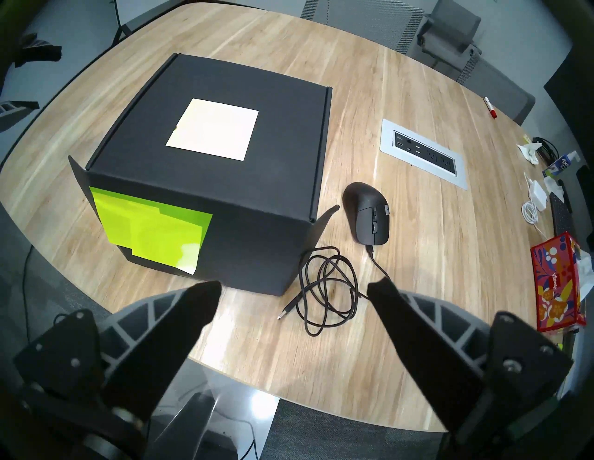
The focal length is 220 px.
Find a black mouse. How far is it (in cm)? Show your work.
Location: (366, 215)
Edge pixels: (359, 182), (377, 245)
Apparent size = sqrt((377 - 359)^2 + (245 - 182)^2) = 66 px
Actual size ≈ 11.6 cm
Distance from the camera = focal length * actual size / apparent size = 220 * 11.6 / 66 = 38.7 cm
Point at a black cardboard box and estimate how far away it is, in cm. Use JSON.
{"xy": [205, 179], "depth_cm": 19.8}
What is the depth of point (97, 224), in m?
0.304
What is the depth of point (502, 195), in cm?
53.6
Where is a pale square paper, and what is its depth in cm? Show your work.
Location: (214, 129)
Edge pixels: (178, 121), (251, 136)
Apparent size = sqrt((251 - 178)^2 + (136 - 121)^2) = 75 px
Actual size ≈ 7.7 cm
Distance from the camera = focal length * actual size / apparent size = 220 * 7.7 / 75 = 22.6 cm
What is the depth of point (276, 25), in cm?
66.1
